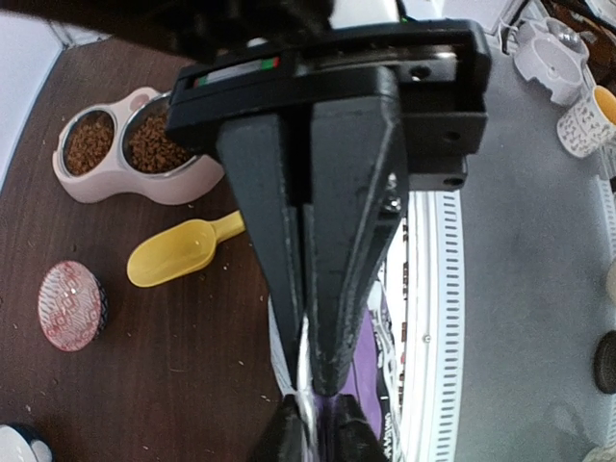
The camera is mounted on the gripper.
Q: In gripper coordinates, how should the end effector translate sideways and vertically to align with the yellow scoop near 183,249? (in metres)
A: left by 0.164 metres, then down by 0.074 metres
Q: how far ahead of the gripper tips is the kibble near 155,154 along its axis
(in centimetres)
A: roughly 32.4 centimetres
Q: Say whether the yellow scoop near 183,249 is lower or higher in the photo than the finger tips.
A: higher
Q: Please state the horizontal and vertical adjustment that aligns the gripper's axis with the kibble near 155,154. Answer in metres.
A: left by 0.215 metres, then up by 0.034 metres
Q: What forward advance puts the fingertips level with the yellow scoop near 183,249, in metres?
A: roughly 0.266 metres
